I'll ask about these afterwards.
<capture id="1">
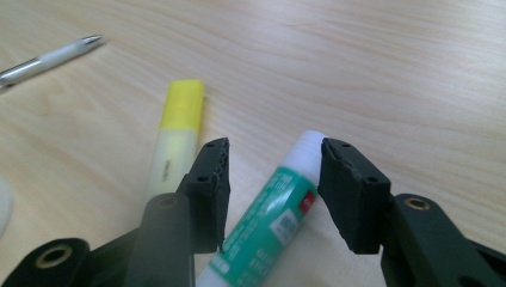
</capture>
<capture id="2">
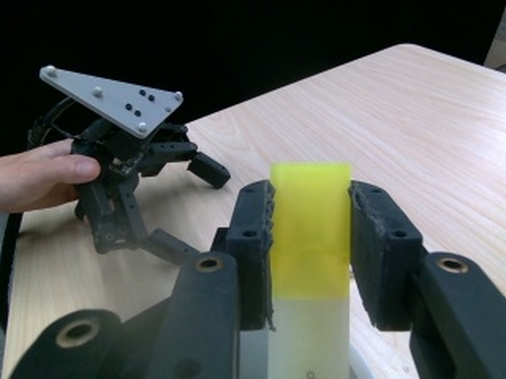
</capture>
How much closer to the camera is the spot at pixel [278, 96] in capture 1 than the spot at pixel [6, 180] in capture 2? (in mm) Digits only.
89

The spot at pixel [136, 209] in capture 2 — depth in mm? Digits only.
274

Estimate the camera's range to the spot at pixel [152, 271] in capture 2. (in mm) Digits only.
297

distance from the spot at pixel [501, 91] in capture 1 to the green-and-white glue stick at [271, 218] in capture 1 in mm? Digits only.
170

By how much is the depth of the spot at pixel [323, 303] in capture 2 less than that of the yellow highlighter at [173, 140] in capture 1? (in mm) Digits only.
52

